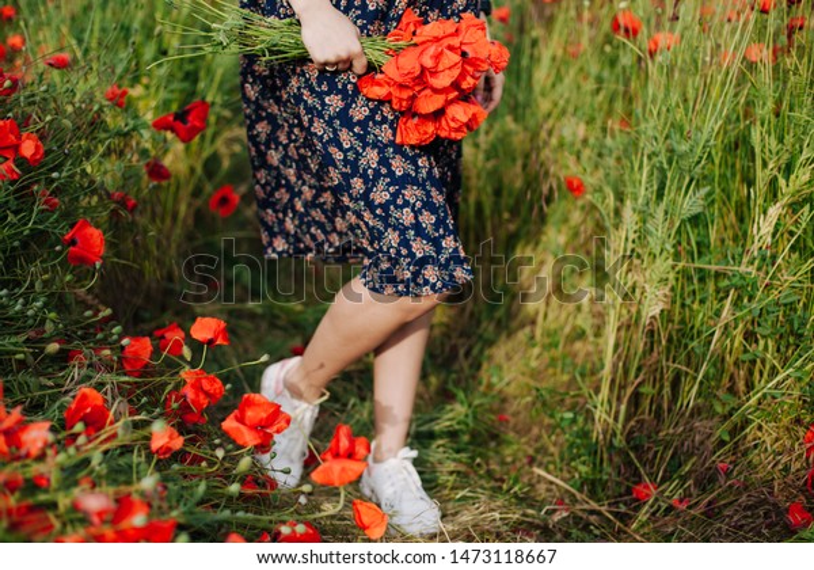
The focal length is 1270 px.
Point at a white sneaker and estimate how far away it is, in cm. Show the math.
Position in the image: (293, 433)
Endpoints: (284, 360), (291, 487)
Apparent span = sqrt((291 - 284)^2 + (487 - 360)^2) = 127 px
Actual span: about 24.8 cm
Distance from the camera = focal length * actual span / apparent span = 1270 * 24.8 / 127 = 248.0 cm
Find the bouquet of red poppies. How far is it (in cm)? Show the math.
Position in the image: (436, 76)
Endpoints: (396, 141), (478, 18)
Apparent span = sqrt((478 - 396)^2 + (141 - 18)^2) = 148 px
Actual span: about 24.3 cm
Distance from the camera = focal length * actual span / apparent span = 1270 * 24.3 / 148 = 208.5 cm
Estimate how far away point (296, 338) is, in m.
2.984
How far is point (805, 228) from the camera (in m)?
2.321
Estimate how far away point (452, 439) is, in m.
2.734
